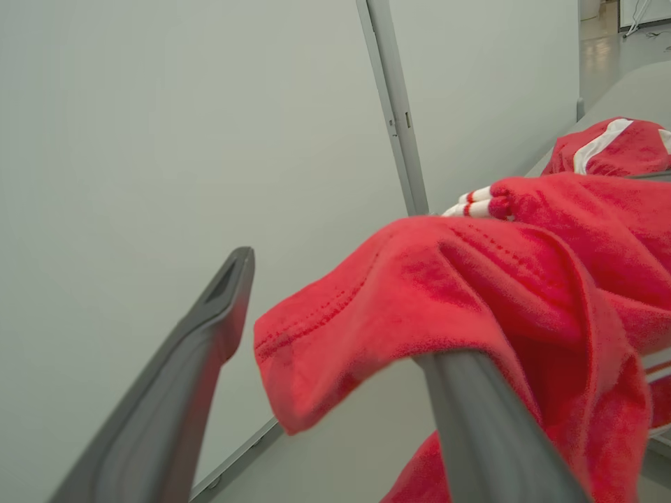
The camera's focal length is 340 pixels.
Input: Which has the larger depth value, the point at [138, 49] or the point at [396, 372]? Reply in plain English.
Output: My answer is the point at [396, 372].
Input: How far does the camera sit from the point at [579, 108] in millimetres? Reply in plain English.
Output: 1292 millimetres or so.
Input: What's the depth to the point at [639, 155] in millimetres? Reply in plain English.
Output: Its depth is about 438 millimetres.
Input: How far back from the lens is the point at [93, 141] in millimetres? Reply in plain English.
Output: The point at [93, 141] sits about 397 millimetres away.
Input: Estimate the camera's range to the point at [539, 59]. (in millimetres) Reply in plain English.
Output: I'd say 1058 millimetres.
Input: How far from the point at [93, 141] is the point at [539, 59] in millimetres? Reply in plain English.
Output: Estimated: 1239 millimetres.
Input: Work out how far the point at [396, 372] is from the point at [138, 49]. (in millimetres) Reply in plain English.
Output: The distance is about 764 millimetres.
